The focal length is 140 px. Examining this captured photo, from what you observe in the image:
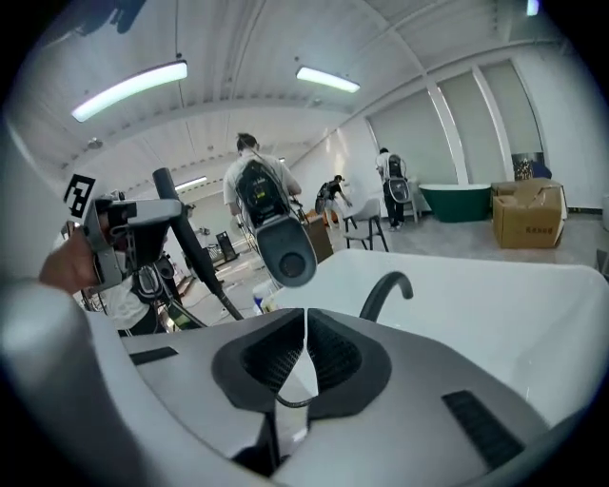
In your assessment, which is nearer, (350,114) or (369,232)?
(369,232)

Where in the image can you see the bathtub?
(494, 315)

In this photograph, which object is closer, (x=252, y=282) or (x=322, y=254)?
(x=322, y=254)

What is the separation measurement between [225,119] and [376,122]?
3.092 m

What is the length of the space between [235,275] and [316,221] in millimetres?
2450

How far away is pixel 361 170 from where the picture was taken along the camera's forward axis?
3.285 m

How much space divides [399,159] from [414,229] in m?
1.269

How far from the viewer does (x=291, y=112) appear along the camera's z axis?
232.4 cm

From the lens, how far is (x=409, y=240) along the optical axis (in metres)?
1.923

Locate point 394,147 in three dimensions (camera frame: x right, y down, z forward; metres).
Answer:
(1.873, -2.000, 2.546)

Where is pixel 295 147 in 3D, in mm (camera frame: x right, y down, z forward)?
(-359, -2790, 3934)

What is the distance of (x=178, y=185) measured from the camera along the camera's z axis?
2814 millimetres

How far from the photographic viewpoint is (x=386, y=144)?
263.1cm

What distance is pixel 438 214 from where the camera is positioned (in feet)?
6.460

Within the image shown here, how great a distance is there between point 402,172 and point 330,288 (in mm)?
2500

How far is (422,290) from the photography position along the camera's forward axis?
0.589 metres

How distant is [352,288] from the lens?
0.940 m

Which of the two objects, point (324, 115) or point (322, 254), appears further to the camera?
point (324, 115)

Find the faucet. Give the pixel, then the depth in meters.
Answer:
(384, 290), 0.192 meters
